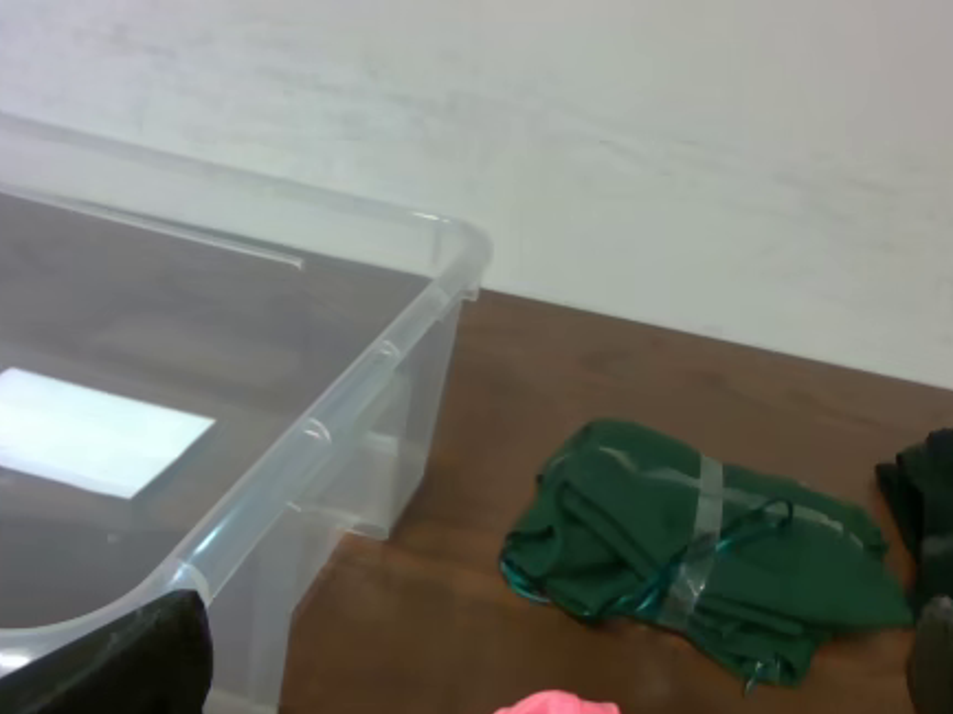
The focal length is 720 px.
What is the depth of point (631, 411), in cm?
49.3
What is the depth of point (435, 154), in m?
0.574
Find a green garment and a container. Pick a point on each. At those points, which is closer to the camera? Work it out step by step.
Green garment: pixel (600, 541), depth ≈ 31.6 cm
Container: pixel (236, 297), depth ≈ 37.4 cm
Comparison: 31.6 < 37.4
Answer: green garment
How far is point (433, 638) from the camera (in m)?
0.302
